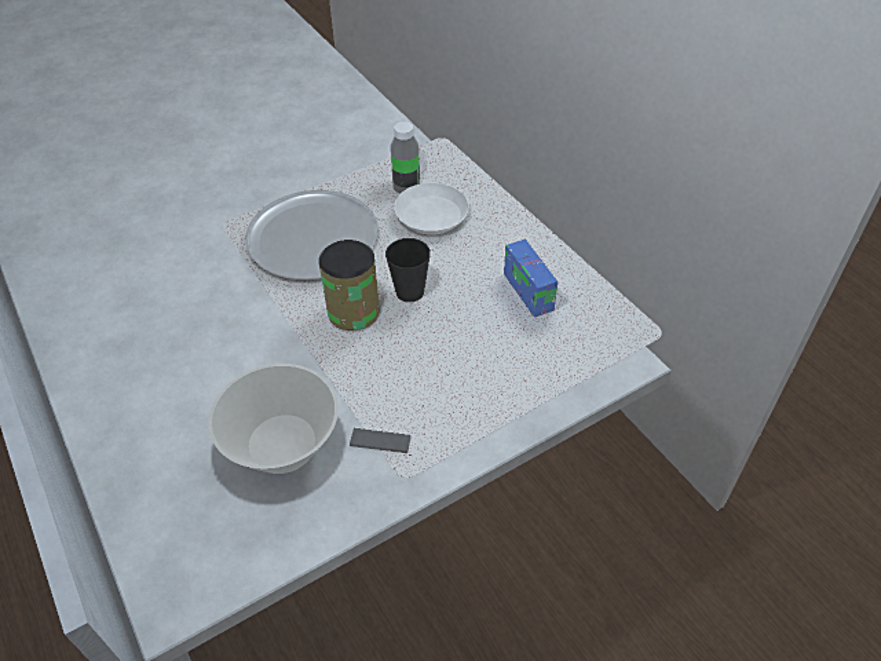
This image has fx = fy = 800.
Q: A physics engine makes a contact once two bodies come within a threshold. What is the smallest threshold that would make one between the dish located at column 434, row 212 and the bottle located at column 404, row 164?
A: 7mm
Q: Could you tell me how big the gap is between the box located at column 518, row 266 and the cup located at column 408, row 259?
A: 113mm
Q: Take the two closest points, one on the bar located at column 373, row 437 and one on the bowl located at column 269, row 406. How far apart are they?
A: 35mm
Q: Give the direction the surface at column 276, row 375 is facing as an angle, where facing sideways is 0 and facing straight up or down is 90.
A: 27 degrees
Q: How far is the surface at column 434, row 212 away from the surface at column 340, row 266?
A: 282mm
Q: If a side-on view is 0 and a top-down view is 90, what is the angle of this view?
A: 48 degrees
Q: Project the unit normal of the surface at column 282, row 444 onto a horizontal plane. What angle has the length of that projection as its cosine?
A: 90 degrees
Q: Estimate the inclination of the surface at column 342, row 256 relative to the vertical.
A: 90 degrees
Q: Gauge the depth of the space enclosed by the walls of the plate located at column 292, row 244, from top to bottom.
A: 11mm
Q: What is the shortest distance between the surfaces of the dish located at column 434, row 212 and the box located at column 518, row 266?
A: 112mm
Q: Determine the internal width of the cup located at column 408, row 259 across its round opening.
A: 59mm
